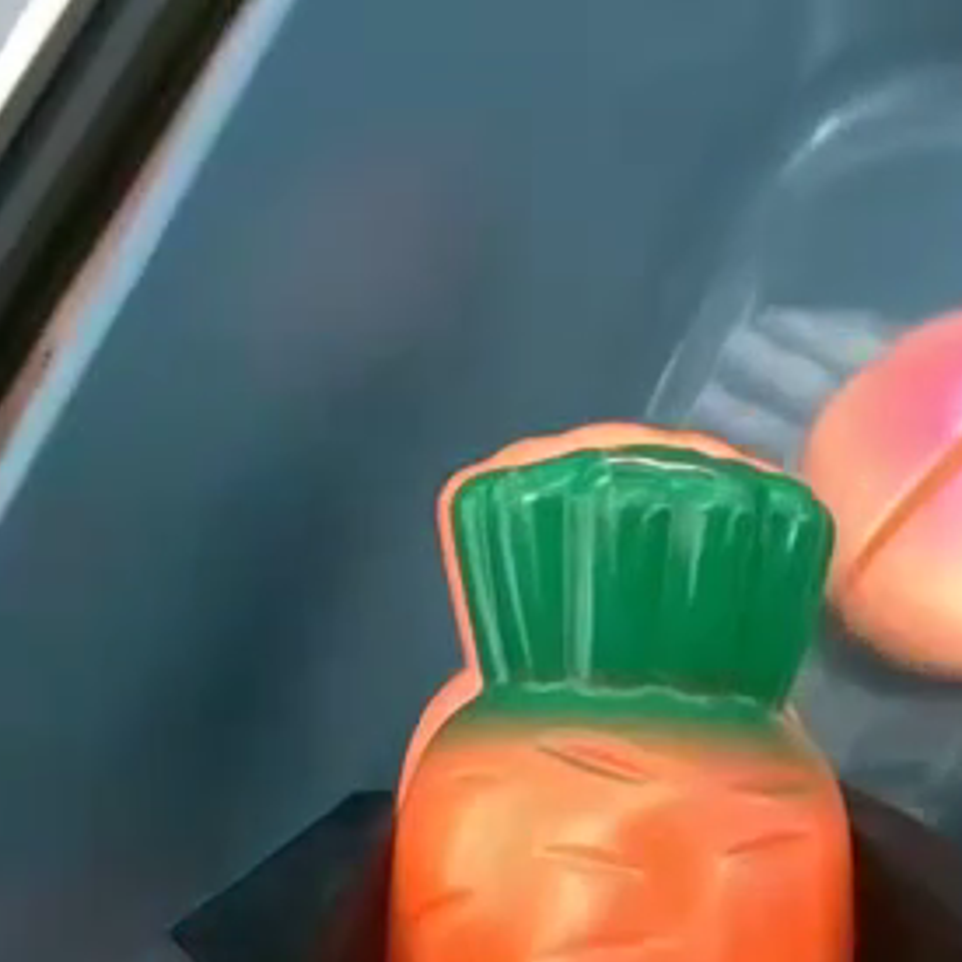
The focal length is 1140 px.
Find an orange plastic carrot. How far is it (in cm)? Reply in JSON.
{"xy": [606, 925], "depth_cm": 8.1}
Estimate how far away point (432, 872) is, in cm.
8.7
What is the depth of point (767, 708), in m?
0.094
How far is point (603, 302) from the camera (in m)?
0.179
